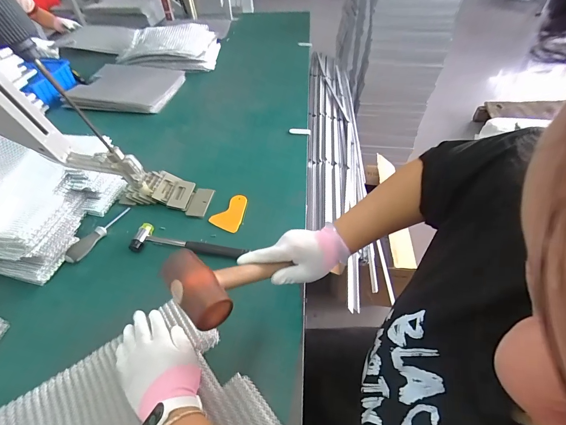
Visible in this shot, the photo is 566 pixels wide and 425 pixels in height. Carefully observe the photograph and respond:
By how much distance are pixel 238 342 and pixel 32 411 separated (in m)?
0.294

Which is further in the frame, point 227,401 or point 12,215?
point 12,215

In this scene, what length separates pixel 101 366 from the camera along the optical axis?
1.480 ft

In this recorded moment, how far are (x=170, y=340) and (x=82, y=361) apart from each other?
0.457 feet

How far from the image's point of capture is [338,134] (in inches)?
43.12

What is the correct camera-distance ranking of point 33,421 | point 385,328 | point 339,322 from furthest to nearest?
point 339,322, point 33,421, point 385,328

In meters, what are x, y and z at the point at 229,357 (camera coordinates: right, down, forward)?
(-0.094, 0.251, 0.518)

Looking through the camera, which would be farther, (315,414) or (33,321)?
(315,414)

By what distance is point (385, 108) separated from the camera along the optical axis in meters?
1.510

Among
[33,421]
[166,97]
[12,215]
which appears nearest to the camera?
[33,421]

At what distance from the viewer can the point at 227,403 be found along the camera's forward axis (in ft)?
1.338

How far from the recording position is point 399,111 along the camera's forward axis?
4.985ft

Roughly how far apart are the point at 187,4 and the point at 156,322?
1676 millimetres

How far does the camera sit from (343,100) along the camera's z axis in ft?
4.043

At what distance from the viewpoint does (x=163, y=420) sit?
1.106ft

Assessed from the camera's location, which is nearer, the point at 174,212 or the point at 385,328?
the point at 385,328

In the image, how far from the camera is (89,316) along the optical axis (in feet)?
1.793

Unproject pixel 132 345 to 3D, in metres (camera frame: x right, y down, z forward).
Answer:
(-0.227, 0.200, 0.449)

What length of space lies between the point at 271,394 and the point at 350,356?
18.2 centimetres

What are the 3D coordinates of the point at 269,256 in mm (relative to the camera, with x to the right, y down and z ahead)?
(-20, 63, 428)

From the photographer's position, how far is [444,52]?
4.252ft

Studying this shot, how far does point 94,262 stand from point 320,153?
0.684m

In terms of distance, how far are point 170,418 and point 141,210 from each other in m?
0.455
